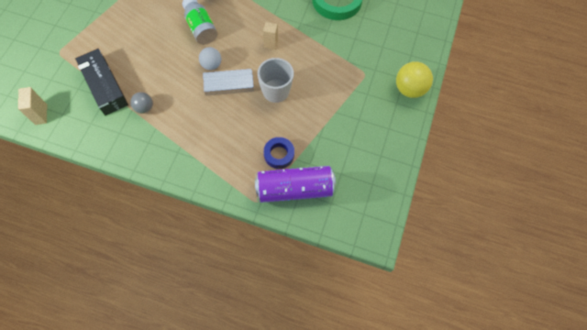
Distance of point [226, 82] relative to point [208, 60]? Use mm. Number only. 54
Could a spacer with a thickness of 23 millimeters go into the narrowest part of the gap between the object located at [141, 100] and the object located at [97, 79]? no
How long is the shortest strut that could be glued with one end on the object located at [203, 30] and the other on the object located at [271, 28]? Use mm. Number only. 94
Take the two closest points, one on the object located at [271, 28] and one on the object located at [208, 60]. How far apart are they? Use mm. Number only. 90
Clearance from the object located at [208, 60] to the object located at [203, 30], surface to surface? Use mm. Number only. 29
